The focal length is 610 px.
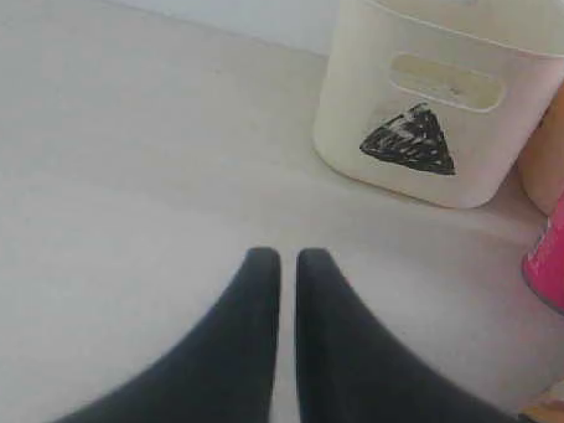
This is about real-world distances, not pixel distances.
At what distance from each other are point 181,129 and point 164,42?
0.16m

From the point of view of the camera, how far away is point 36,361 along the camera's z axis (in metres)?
0.31

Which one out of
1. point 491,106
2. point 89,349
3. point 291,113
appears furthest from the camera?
point 291,113

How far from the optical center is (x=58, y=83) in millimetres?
510

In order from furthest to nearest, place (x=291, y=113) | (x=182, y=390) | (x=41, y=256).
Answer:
(x=291, y=113), (x=41, y=256), (x=182, y=390)

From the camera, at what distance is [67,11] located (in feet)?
2.04

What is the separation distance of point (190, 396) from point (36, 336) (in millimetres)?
283

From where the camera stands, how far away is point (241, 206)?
0.43m

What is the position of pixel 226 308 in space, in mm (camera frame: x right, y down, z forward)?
(-8, 14, 93)

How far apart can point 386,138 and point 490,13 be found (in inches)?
9.42

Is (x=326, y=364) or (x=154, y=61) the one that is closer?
(x=326, y=364)

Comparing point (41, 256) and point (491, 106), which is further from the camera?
point (491, 106)

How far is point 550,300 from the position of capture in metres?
0.42

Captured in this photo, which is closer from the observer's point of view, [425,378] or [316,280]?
[425,378]

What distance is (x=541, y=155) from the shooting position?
0.50 m

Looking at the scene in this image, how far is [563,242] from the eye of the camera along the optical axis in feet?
1.31

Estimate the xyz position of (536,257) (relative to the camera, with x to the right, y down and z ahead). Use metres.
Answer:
(0.176, 0.031, 0.426)

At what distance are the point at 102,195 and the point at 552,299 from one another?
1.015ft

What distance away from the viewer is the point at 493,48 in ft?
1.25

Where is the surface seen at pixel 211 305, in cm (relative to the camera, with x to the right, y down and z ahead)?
(-4.0, 5.4, 35.9)

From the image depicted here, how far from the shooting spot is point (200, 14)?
0.65 meters

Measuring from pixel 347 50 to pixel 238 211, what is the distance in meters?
0.14

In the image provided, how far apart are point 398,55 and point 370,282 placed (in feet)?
0.50
